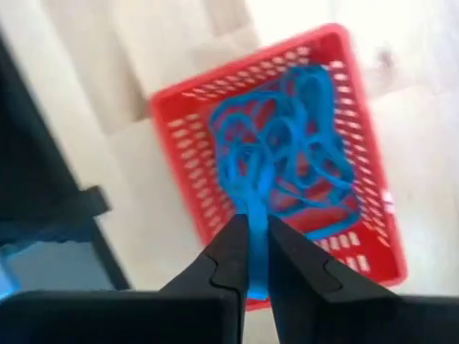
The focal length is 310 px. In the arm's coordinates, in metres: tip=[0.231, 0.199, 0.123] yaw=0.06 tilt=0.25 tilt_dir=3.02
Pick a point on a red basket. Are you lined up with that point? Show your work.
Red basket: at (280, 153)
Going straight down, the gripper lands at: (283, 156)
Error right in the picture ≈ -0.002 m
Error up in the picture ≈ 0.001 m
Picture right, in the arm's axes = (cos(yaw), sin(yaw)) = (cos(0.06), sin(0.06)) = (0.998, 0.060)
Picture up, in the arm's axes = (-sin(yaw), cos(yaw)) = (-0.060, 0.998)
Move = error right * picture right + error up * picture up = -0.002 * (0.998, 0.060) + 0.001 * (-0.060, 0.998) = (-0.002, 0.001) m
Goal = tip + move = (0.231, 0.199) + (-0.002, 0.001) = (0.229, 0.200) m
Distance to move = sqrt((-0.002)^2 + 0.001^2) = 0.002 m
Lined up (within 0.02 m)? 0.002 < 0.02, so yes
